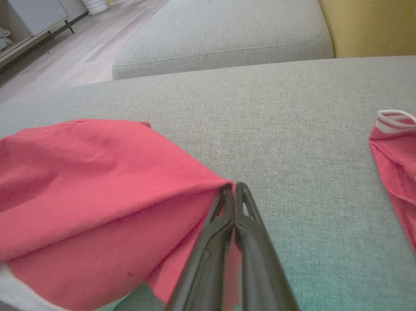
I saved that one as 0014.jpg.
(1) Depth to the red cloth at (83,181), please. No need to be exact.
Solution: Around 16 cm.
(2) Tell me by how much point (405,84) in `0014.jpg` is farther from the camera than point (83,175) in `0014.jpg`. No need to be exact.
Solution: It's 5 cm deeper.
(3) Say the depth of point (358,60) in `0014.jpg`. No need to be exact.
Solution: 27 cm.
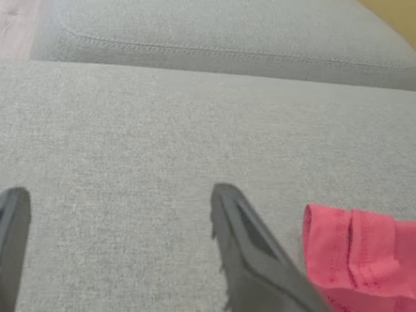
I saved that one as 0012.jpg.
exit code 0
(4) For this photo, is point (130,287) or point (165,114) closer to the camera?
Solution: That's point (130,287).
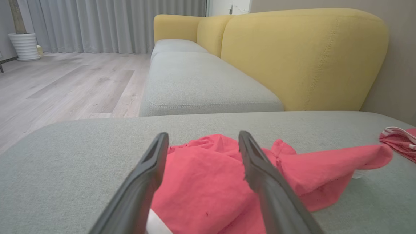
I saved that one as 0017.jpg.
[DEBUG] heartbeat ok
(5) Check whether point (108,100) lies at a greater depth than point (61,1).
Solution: Nope.
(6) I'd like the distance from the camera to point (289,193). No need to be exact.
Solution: Estimated at 6 cm.
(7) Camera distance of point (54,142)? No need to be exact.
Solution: About 32 cm.
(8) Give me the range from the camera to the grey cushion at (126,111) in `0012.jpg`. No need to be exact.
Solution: The grey cushion at (126,111) in `0012.jpg` sits about 34 cm away.
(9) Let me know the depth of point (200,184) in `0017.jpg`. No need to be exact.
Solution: Estimated at 18 cm.
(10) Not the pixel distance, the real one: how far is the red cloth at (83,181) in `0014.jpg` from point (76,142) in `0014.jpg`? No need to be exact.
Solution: Roughly 3 cm.
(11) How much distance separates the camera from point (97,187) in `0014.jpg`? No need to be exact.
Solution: Roughly 14 cm.
